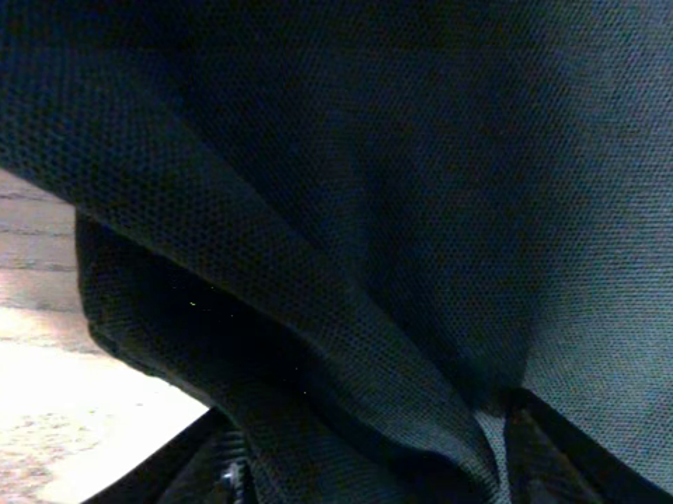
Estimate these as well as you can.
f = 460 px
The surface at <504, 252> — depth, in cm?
9.1 cm
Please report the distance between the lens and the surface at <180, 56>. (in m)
0.079 m
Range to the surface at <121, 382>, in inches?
4.2 in
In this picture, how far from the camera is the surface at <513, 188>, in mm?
89 mm
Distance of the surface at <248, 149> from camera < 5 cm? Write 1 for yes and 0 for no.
0
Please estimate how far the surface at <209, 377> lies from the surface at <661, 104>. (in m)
0.099 m
